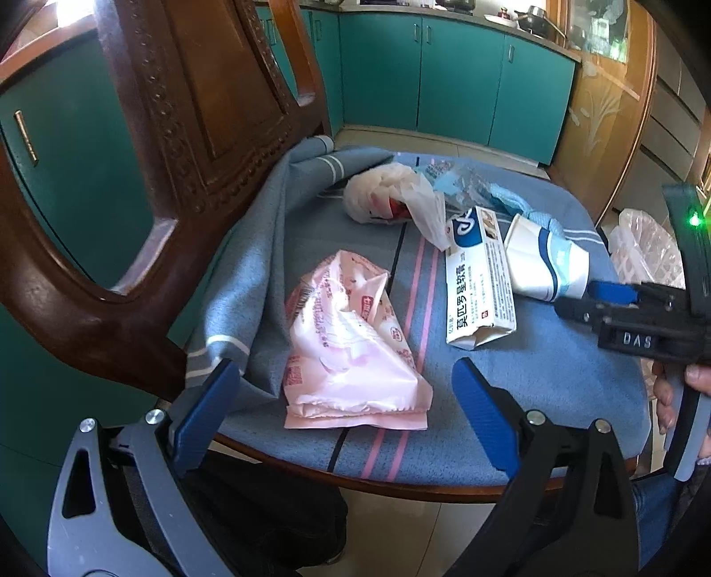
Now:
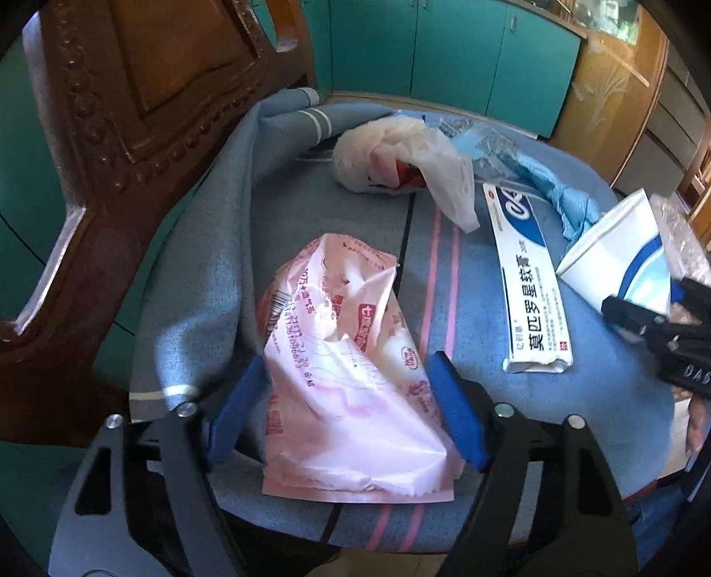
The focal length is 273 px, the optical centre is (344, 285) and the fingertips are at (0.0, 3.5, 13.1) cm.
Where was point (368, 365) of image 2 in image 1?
[368, 325]
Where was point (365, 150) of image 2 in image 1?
[367, 192]
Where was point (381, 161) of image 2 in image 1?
[379, 200]
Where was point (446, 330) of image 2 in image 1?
[424, 319]
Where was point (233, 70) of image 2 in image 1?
[269, 124]
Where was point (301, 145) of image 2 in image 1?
[321, 185]
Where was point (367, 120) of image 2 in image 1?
[369, 167]
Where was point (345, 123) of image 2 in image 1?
[354, 167]
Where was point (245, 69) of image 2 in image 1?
[277, 123]
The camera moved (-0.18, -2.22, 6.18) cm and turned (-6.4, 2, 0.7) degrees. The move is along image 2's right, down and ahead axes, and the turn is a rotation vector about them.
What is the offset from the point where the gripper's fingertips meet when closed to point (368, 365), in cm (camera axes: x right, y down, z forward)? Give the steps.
Match in image 1: (368, 325)
Lens distortion: small
Corrected for the turn = (368, 325) rotated by (6.4, -2, -0.7) degrees = (359, 294)
Parallax in y = 294 - 365 = -71 px
Pixels from centre = 294 - 285 = 9 px
Depth = (focal length * move down - pixels from centre * move ahead) / parallax = (273 * (-2.22) - 9 * 6.18) / (-71) = (-606.06 - 55.62) / (-71) = -661.68 / (-71) = 9.3 cm
Right of the camera = (x - centre x) * depth / focal length = (368 - 344) * 9.3 / 273 = 0.8 cm
Down from the camera = (y - centre y) * depth / focal length = (365 - 285) * 9.3 / 273 = 2.7 cm
From the fingertips = (right, down, depth) - fingertips = (0.8, 2.7, 9.3) - (0.0, 3.5, 13.1) = (0.8, -0.8, -3.8) cm
Between the fingers? maybe
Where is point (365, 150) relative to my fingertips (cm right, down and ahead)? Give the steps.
Match in image 1: (367, 192)
Lens distortion: small
Corrected for the turn = (367, 192) rotated by (6.4, -2, -0.7) degrees = (357, 156)
Parallax in x = 357 - 365 = -8 px, too small to triangulate
Estimated depth: about 16.1 cm
Right of the camera: about 1.4 cm
Down from the camera: about -8.8 cm
From the fingertips = (right, down, depth) - fingertips = (1.4, -8.8, 16.1) - (0.0, 3.5, 13.1) = (1.4, -12.3, 3.0) cm
Between the fingers? no
